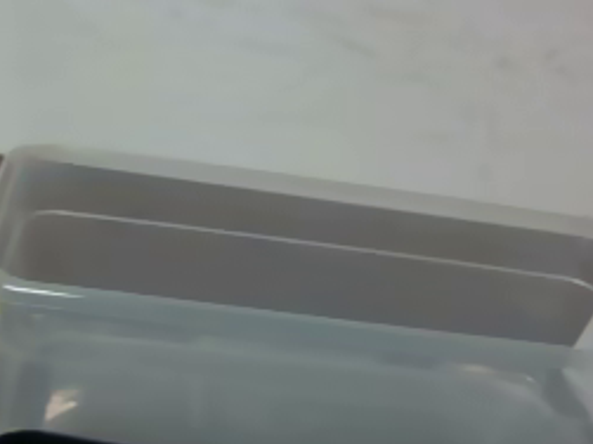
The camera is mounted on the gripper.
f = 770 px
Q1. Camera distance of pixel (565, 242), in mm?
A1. Around 425 millimeters.

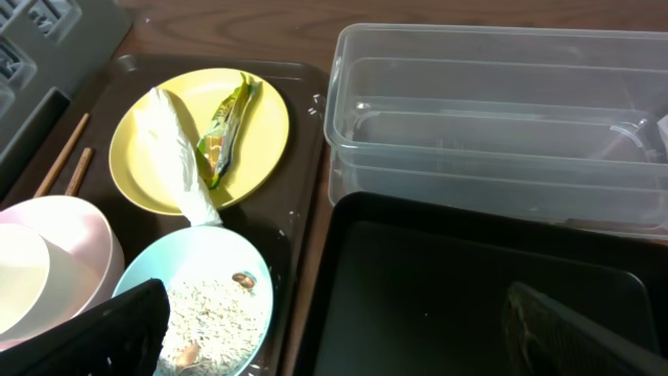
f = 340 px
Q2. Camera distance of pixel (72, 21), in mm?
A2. Around 391 millimeters.

